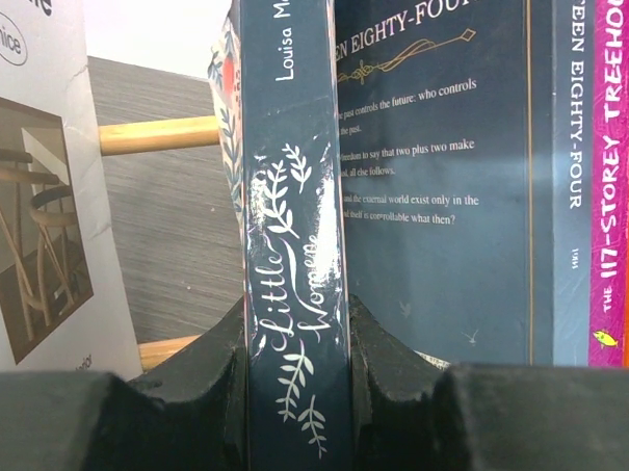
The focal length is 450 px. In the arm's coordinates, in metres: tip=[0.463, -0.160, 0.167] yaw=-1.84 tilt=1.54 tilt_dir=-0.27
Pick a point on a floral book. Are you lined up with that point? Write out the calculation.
Floral book: pixel (272, 68)
Going straight down, the gripper lands at: (299, 306)
Offset right in the picture ~ -0.012 m
Offset up in the picture ~ 0.012 m
Picture right, in the arm's axes = (cos(yaw), sin(yaw)) = (cos(-1.84), sin(-1.84)) = (-0.266, -0.964)
Picture up, in the arm's axes = (-sin(yaw), cos(yaw)) = (0.964, -0.266)
Move = offset right * picture right + offset up * picture up = -0.012 * (-0.266, -0.964) + 0.012 * (0.964, -0.266) = (0.015, 0.008) m
Target = tip + move = (0.463, -0.160) + (0.015, 0.008) = (0.478, -0.152) m
Distance to move = sqrt(0.015**2 + 0.008**2) = 0.017 m
Lined up (within 0.02 m)? 0.017 < 0.02, so yes
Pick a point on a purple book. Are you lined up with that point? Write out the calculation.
Purple book: pixel (614, 200)
Going straight down, the gripper lands at: (299, 306)
Offset right in the picture ~ 0.091 m
Offset up in the picture ~ 0.016 m
Picture right, in the arm's axes = (cos(yaw), sin(yaw)) = (cos(-1.84), sin(-1.84)) = (-0.266, -0.964)
Picture up, in the arm's axes = (-sin(yaw), cos(yaw)) = (0.964, -0.266)
Move = offset right * picture right + offset up * picture up = 0.091 * (-0.266, -0.964) + 0.016 * (0.964, -0.266) = (-0.009, -0.092) m
Target = tip + move = (0.463, -0.160) + (-0.009, -0.092) = (0.454, -0.252) m
Distance to move = sqrt((-0.009)**2 + (-0.092)**2) = 0.092 m
Lined up (within 0.02 m)? 0.092 >= 0.02, so no
